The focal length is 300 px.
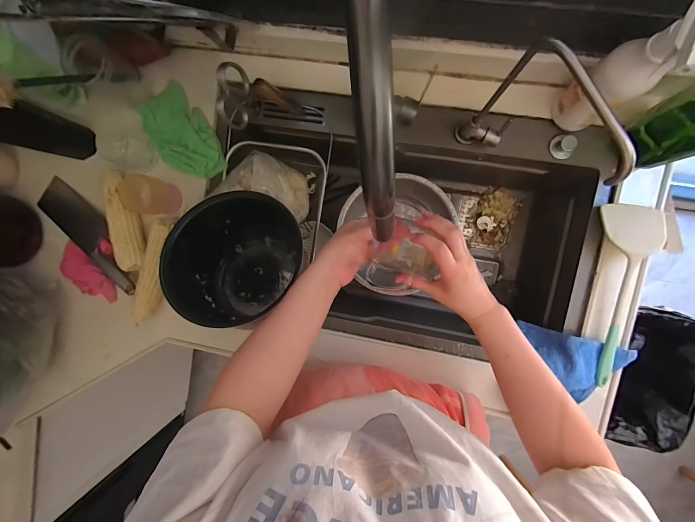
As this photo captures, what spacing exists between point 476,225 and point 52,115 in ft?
2.926

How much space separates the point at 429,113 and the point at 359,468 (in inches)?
21.38

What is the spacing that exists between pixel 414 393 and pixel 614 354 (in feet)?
1.182

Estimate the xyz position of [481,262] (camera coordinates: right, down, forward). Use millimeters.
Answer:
(340, 3, 758)

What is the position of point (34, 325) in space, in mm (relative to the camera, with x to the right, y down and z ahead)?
(-585, 120, 556)

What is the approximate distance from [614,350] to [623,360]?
2.3 centimetres

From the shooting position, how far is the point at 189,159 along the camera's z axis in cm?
57.0

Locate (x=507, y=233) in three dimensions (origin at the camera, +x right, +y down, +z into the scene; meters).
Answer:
(0.395, -0.067, 0.734)

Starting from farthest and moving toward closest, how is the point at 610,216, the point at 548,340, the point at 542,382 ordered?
the point at 548,340 → the point at 610,216 → the point at 542,382

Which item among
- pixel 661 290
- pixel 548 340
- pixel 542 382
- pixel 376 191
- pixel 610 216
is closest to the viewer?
pixel 376 191

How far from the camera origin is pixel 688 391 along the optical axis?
23.30 inches

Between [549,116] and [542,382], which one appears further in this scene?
[549,116]

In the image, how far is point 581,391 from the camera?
1.706 feet

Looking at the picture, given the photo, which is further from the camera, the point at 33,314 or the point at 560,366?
the point at 33,314

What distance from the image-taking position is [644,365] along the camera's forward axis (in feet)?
2.196

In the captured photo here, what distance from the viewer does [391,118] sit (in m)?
0.200

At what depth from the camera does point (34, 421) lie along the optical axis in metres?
0.723

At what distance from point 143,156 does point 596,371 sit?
921mm

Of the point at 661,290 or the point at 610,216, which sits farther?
the point at 661,290

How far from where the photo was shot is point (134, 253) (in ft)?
1.906

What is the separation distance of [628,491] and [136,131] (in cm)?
87.9

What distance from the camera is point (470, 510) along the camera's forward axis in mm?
233

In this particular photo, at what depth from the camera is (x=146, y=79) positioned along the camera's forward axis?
1.887 feet
